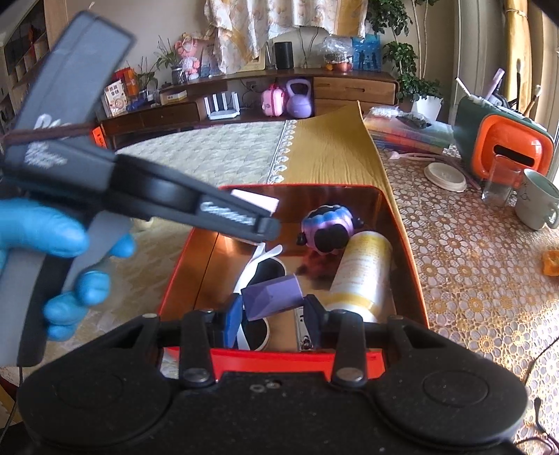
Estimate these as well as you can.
[request] Of the surface at x=486, y=145 and the surface at x=194, y=218, which one is farther from the camera? Use a full sentence.
[reply] Of the surface at x=194, y=218 and the surface at x=486, y=145, the camera is farther from the surface at x=486, y=145.
[request] Of the surface at x=469, y=299 and the surface at x=105, y=181, which one is farther from the camera? Use a full sentence.
[reply] Of the surface at x=105, y=181 and the surface at x=469, y=299, the camera is farther from the surface at x=469, y=299.
[request] Of the surface at x=252, y=260 and the surface at x=273, y=50, which one is farther from the camera? Use a full sentence.
[reply] Of the surface at x=273, y=50 and the surface at x=252, y=260, the camera is farther from the surface at x=273, y=50.
